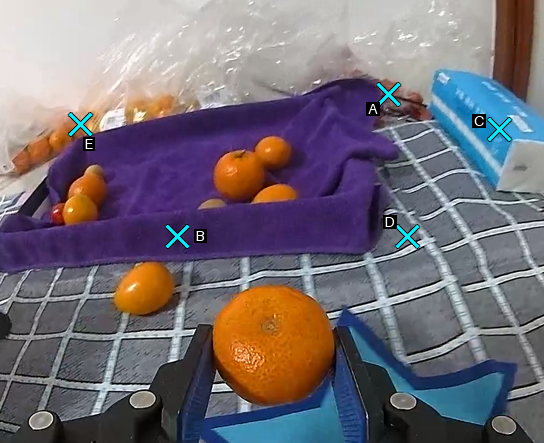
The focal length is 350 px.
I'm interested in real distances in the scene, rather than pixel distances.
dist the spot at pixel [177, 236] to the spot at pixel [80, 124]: 396 millimeters
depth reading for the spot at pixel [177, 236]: 237 millimeters
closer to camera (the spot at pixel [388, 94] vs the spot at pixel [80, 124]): The spot at pixel [388, 94]
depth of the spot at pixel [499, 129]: 234 millimeters
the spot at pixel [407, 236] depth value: 223 millimeters
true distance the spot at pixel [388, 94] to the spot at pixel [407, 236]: 248 millimeters
